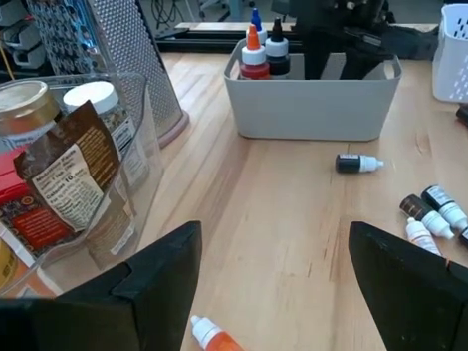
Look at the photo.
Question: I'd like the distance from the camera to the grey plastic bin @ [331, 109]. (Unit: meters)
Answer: Its depth is about 0.331 m.

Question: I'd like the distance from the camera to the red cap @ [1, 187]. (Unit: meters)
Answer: Its depth is about 0.229 m.

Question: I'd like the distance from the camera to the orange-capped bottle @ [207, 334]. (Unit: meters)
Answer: Its depth is about 0.214 m.

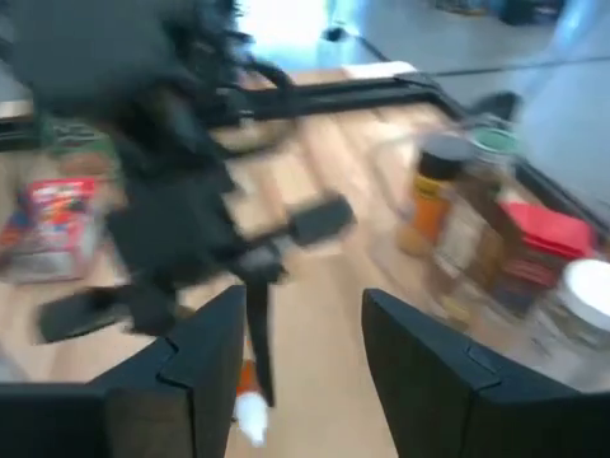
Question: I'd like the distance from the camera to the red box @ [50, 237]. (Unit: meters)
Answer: Its depth is about 0.394 m.

